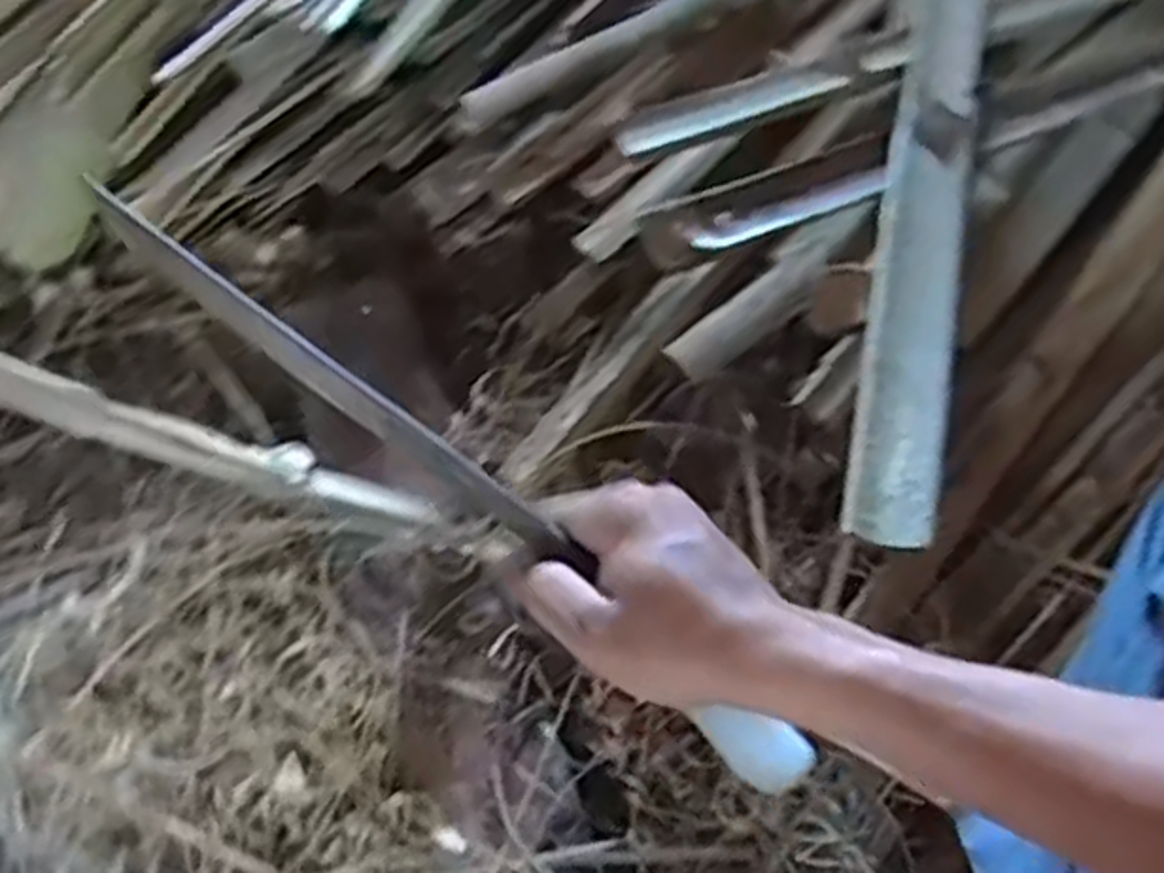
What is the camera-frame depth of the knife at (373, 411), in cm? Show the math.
Edge pixels: (99, 183), (797, 782)
True size across the line of sight: about 40.2 cm
Apparent size = sqrt((797 - 99)^2 + (782 - 183)^2) = 920 px
Focal length: about 1160 px
Distance from the camera = focal length * true size / apparent size = 1160 * 40.2 / 920 = 50.7 cm
